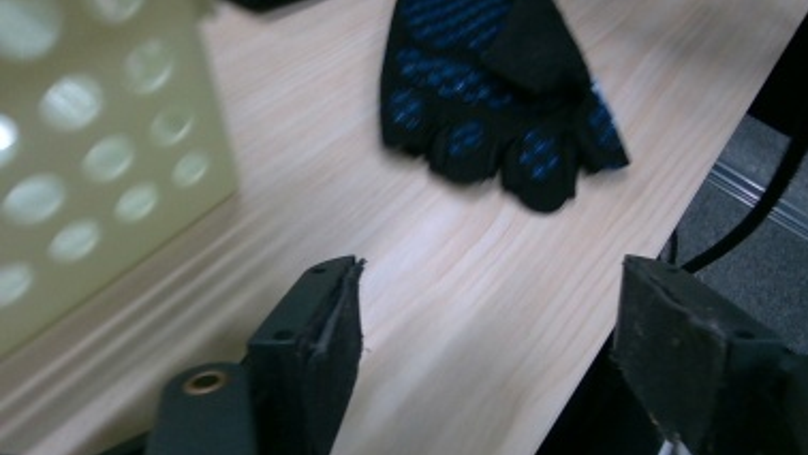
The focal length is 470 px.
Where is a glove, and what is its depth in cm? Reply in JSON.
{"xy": [492, 101], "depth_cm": 17.1}
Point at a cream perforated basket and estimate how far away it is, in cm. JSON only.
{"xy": [118, 169], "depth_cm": 10.0}
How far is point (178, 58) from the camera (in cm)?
9.5
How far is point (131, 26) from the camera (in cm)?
8.3
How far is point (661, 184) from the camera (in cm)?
17.9
